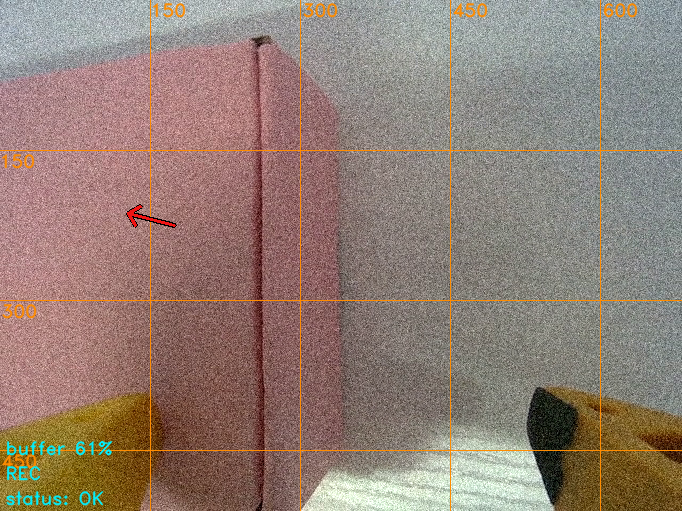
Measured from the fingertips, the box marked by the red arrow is 6.8 cm away.
